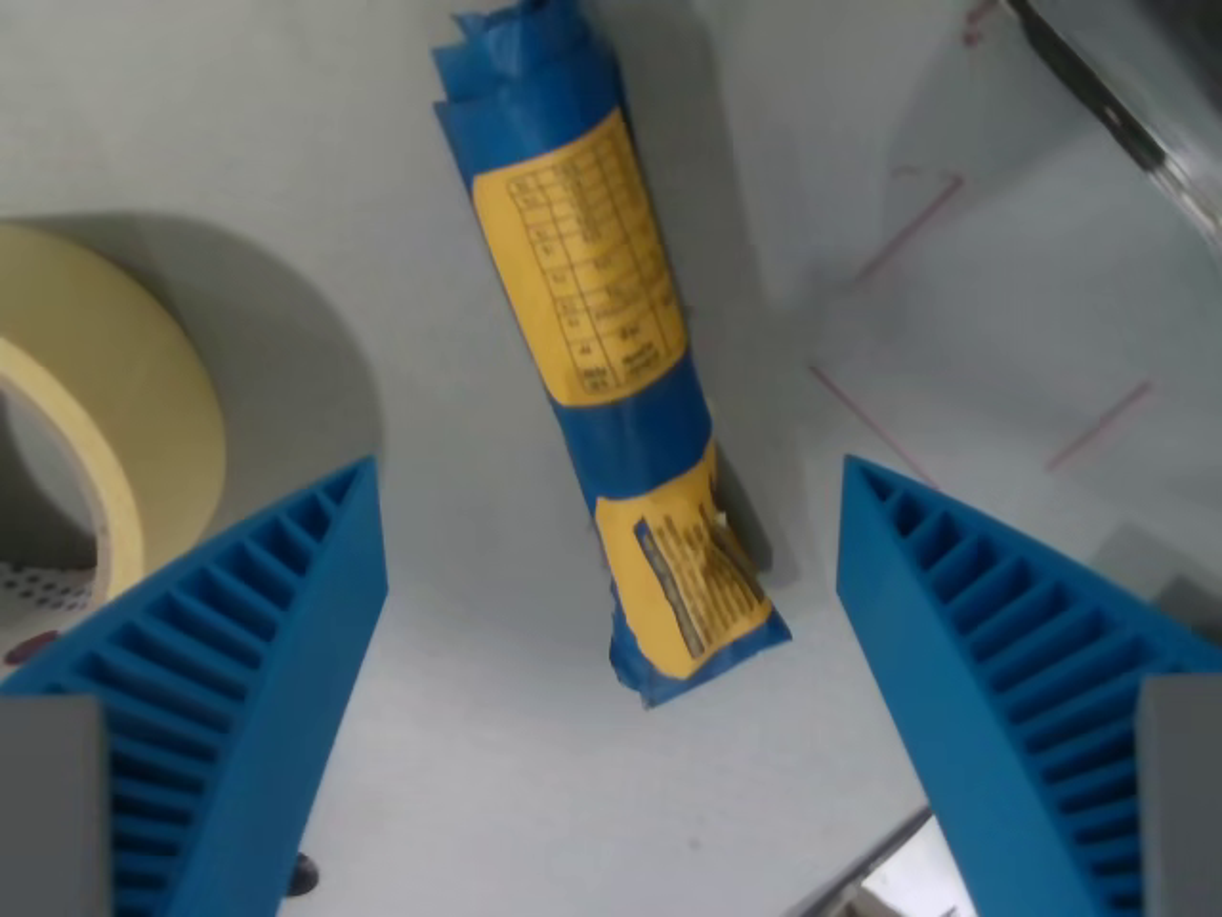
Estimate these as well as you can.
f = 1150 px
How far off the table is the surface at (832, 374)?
It's 0 mm up.

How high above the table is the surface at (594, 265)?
It's 35 mm up.

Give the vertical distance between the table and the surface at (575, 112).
Its height is 32 mm.

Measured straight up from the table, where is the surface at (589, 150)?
Its height is 32 mm.

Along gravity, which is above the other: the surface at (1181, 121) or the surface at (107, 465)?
It's the surface at (107, 465).

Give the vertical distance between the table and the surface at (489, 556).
Its height is 0 mm.

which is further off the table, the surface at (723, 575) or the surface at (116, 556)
The surface at (116, 556) is higher.

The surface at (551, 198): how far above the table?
Its height is 34 mm.

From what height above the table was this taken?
It's 246 mm up.

